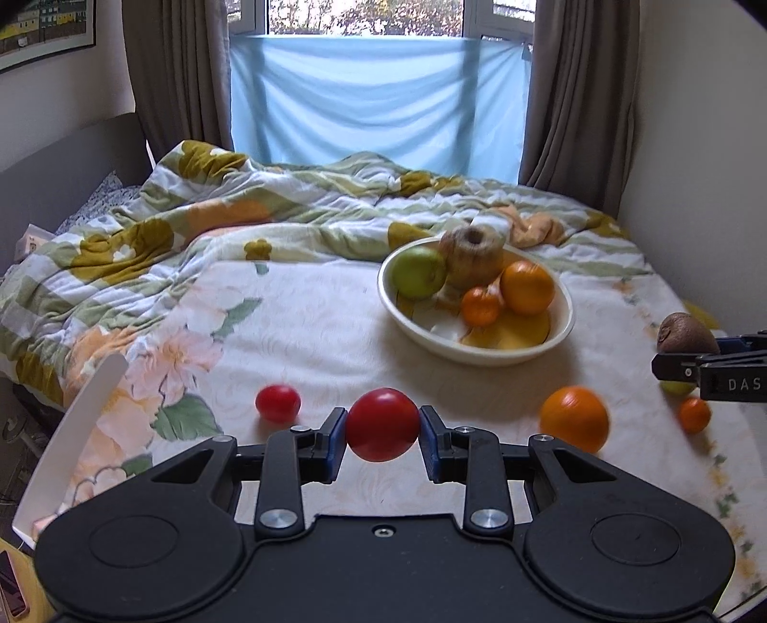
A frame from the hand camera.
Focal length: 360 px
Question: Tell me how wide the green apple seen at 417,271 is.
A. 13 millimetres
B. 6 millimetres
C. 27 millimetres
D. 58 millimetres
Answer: D

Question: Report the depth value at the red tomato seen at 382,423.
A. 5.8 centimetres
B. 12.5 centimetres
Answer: B

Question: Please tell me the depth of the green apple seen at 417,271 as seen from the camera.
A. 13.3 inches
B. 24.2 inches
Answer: A

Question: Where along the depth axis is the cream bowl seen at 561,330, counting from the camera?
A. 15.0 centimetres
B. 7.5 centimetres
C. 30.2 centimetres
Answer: C

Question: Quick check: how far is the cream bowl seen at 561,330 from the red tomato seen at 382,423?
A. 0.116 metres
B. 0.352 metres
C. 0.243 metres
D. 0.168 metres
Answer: C

